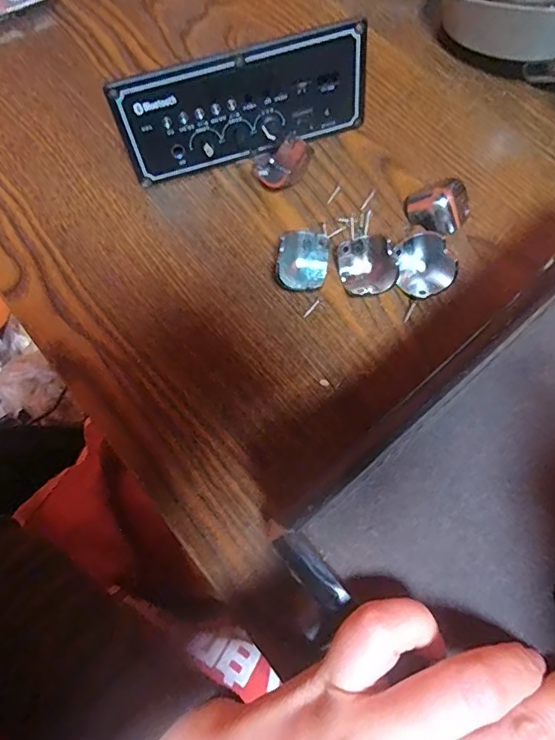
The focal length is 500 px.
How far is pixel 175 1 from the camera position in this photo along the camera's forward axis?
36.1cm

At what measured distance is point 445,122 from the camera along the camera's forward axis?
329mm

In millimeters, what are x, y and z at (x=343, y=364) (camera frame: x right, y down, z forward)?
(37, -3, 282)

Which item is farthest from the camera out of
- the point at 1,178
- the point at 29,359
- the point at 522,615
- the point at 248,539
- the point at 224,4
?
the point at 29,359

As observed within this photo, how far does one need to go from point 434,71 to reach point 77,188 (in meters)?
0.25

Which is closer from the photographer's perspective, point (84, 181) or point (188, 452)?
point (188, 452)

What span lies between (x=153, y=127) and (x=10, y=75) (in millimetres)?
141

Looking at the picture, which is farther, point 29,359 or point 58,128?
point 29,359

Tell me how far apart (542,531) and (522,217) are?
21.3cm

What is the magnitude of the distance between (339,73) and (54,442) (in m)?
0.46

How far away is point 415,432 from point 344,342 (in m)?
0.11

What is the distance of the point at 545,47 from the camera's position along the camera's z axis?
30.0 centimetres

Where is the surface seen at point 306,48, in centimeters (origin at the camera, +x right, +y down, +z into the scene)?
(1.6, -17.9, 27.9)

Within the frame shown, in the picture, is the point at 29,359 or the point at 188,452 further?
the point at 29,359

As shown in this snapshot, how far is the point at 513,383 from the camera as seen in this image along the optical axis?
0.604 ft

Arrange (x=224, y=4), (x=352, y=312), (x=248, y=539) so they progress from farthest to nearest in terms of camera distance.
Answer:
(x=224, y=4) → (x=352, y=312) → (x=248, y=539)

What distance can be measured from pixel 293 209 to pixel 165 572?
0.28 m

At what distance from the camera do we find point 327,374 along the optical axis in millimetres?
280

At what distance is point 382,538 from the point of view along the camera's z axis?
169mm

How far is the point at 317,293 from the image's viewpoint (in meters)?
0.29

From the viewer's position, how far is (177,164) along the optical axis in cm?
31.0

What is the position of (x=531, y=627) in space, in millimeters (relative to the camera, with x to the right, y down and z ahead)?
(81, 82, 160)

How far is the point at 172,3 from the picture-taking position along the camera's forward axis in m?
0.36
